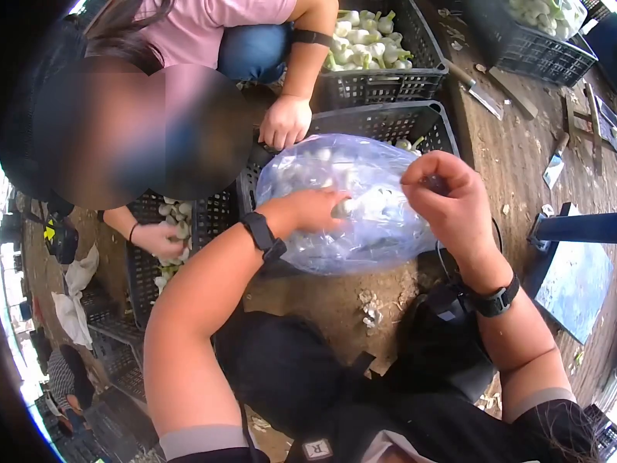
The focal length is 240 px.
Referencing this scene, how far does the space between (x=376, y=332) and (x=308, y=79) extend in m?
0.664

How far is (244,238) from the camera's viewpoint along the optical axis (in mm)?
279

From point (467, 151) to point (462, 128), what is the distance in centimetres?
7.4

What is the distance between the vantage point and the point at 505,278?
16.9 centimetres

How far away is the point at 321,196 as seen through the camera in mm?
385

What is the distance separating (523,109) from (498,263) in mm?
693

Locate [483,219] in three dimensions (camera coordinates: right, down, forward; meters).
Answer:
(0.149, -0.011, 0.163)

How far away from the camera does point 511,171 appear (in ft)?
1.490

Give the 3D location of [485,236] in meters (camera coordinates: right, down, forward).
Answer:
(0.152, 0.004, 0.164)

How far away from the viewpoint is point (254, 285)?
2.231 ft

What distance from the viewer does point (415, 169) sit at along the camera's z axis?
188mm

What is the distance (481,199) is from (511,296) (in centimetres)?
11.0

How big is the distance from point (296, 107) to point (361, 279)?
46.6 cm

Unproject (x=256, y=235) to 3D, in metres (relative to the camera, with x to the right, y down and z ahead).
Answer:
(-0.061, 0.004, 0.276)

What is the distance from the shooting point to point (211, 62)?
1.088 feet

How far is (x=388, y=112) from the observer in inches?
16.40

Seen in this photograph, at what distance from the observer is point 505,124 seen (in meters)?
0.454

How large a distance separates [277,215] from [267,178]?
10.1 cm
